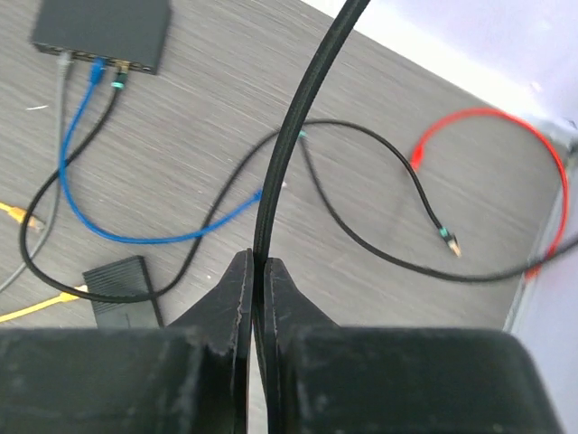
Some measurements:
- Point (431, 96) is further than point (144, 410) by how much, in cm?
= 54.4
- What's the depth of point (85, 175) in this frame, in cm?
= 47.4
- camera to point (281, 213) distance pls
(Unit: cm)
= 50.7
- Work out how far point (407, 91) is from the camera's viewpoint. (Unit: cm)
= 56.9
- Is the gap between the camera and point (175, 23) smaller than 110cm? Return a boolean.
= true
